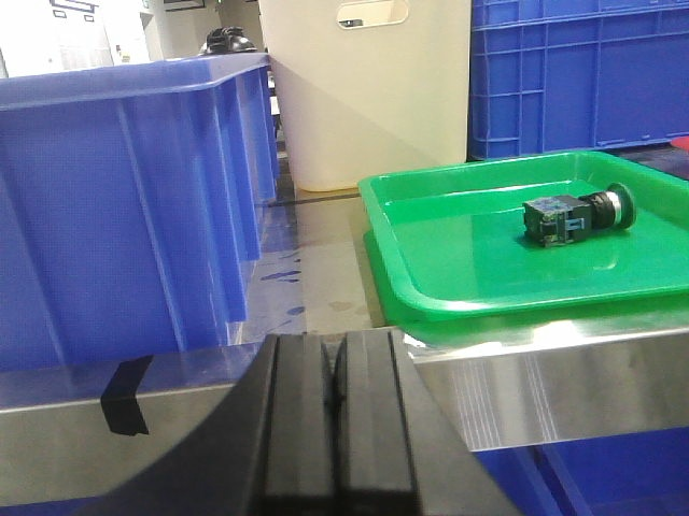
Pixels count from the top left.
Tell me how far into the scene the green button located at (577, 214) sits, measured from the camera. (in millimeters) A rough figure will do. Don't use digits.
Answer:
four hundred five millimetres
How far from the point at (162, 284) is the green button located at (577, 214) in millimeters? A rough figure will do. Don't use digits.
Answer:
three hundred four millimetres
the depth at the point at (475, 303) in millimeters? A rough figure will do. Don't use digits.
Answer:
two hundred eighty-five millimetres
